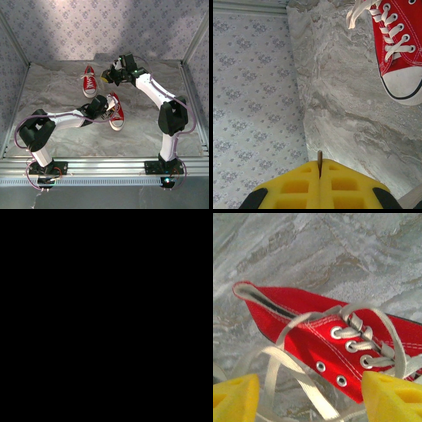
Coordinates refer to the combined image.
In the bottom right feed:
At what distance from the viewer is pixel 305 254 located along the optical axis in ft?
0.802

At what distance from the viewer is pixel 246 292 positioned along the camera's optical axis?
15.0 centimetres

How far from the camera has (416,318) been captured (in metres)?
0.172

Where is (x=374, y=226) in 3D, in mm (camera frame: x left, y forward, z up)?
(-76, 231, 121)

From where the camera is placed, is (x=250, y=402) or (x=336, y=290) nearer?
(x=250, y=402)

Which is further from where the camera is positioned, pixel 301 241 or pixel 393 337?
pixel 301 241

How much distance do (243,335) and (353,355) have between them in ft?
0.506

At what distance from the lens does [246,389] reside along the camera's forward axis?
0.247ft

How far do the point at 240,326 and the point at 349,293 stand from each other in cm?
14.9

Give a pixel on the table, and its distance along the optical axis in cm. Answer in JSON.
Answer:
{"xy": [339, 247], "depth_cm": 23.2}

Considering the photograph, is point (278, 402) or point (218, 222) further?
point (218, 222)

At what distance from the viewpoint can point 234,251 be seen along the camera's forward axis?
0.293 m

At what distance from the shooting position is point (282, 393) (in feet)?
0.578

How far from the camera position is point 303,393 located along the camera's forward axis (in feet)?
0.562

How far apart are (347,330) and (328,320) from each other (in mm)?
16

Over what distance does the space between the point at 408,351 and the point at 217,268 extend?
0.310 meters

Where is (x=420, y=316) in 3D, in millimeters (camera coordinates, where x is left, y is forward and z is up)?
(-100, 172, 1)

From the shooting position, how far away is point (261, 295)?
0.501ft
